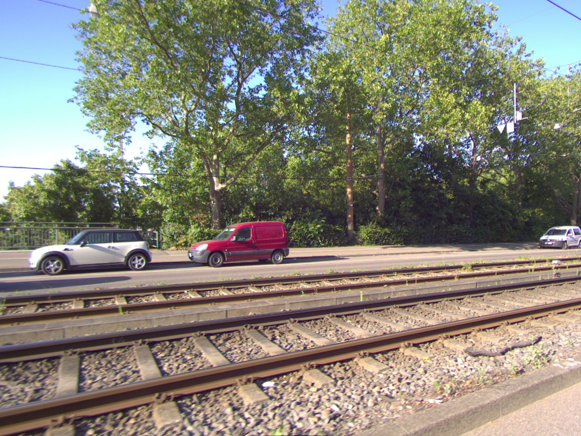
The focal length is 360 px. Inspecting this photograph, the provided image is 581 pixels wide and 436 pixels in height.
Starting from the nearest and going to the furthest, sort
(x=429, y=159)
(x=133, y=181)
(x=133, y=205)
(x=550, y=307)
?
1. (x=550, y=307)
2. (x=133, y=181)
3. (x=133, y=205)
4. (x=429, y=159)

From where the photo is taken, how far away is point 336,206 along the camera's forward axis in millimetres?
25780

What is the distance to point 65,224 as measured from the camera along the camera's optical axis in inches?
755

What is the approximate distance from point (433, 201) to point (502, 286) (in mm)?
21193

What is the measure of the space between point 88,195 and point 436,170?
2615cm

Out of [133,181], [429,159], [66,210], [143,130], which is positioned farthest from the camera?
[429,159]

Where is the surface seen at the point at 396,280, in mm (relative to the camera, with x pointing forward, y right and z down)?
(8405, 2517, 1416)

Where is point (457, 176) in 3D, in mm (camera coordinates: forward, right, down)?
(28895, 13664, -3282)

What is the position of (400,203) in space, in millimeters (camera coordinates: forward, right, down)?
(26595, 8254, -1033)

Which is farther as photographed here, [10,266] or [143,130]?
[143,130]

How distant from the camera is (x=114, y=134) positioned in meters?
20.9

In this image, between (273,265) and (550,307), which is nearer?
(550,307)

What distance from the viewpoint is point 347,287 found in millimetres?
7440

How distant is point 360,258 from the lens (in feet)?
55.1

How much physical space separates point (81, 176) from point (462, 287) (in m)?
18.1

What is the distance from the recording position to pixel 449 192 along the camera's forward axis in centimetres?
3096

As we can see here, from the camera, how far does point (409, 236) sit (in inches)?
1084

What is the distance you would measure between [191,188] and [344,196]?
11.9 metres

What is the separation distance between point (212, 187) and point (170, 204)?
270cm

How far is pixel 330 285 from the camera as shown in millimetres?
7364

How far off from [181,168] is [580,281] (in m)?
17.8

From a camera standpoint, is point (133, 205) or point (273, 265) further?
point (133, 205)

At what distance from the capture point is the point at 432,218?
29051 mm
